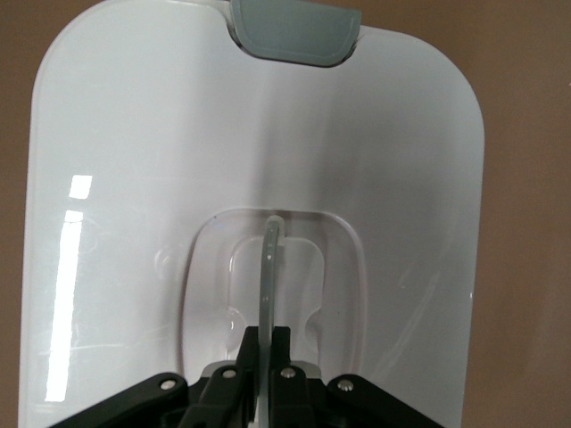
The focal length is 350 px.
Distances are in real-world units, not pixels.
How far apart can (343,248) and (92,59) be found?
0.534 ft

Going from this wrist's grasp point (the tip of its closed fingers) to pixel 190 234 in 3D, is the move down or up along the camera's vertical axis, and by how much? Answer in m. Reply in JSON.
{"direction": "up", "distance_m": 0.053}

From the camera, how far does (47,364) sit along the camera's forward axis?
17.4 cm

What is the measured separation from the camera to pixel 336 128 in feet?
0.630

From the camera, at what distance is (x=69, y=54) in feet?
0.551

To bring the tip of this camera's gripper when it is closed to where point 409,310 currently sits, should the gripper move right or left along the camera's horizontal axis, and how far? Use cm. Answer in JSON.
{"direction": "right", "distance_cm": 8.2}

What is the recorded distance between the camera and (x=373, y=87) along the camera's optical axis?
0.635 feet

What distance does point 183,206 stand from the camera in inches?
7.21

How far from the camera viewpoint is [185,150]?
7.10 inches

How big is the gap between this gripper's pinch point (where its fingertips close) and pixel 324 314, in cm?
4.6

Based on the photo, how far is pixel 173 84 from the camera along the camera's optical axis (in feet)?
0.580

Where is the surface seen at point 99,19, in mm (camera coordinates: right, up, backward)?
(-93, 98, -169)

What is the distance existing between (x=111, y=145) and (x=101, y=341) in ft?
0.332

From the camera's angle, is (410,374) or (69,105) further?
(410,374)

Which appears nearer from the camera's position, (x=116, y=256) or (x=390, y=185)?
(x=116, y=256)

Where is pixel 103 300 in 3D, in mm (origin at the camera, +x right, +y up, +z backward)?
(-96, -43, -178)

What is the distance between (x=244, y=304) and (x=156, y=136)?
10.0 centimetres

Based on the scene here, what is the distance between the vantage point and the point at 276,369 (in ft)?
0.399

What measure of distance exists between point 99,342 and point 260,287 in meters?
0.088

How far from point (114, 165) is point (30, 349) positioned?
0.102 metres

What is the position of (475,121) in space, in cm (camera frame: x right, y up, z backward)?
(11.2, 5.7, -20.5)

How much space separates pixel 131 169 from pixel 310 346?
0.137 metres

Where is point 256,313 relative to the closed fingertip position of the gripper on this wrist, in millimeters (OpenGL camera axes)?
(-7, 9, -27)

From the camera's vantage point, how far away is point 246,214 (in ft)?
0.623

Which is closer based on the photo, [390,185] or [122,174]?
[122,174]
